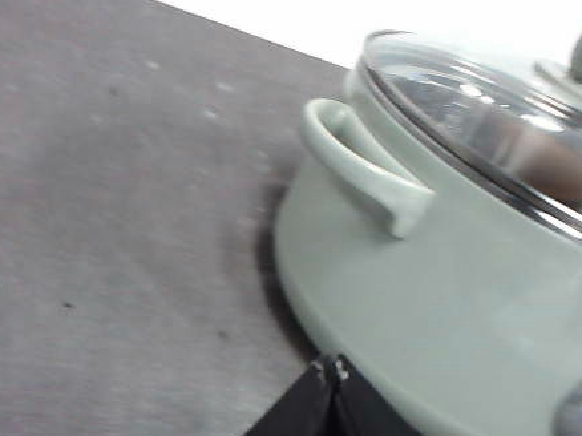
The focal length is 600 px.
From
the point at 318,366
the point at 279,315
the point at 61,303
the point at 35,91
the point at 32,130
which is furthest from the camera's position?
the point at 35,91

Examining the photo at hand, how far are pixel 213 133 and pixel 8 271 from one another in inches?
9.12

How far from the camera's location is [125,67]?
534mm

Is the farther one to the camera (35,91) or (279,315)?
(35,91)

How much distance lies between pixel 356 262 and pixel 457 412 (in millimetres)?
80

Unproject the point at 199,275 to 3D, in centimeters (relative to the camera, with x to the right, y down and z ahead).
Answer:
(-5.1, 3.2, 33.9)

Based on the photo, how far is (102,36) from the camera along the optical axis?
57.4 cm

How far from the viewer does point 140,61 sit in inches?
21.93

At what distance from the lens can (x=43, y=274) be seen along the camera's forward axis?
298mm

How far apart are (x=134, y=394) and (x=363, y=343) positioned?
10.2 cm

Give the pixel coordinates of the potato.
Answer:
(550,170)

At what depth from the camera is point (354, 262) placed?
0.271 m

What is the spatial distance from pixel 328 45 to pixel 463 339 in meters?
0.632

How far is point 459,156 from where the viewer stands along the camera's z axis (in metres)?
0.231

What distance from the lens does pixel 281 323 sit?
33.0 cm

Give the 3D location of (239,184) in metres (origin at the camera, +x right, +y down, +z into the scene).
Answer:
(-0.037, -0.024, 0.440)

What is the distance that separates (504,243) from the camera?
0.737 feet

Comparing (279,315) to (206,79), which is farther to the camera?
(206,79)
